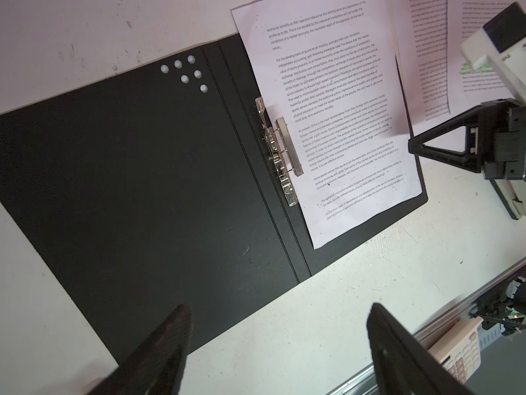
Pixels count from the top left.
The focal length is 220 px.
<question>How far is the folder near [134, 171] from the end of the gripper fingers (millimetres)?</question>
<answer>Around 225 mm to the folder near [134, 171].</answer>
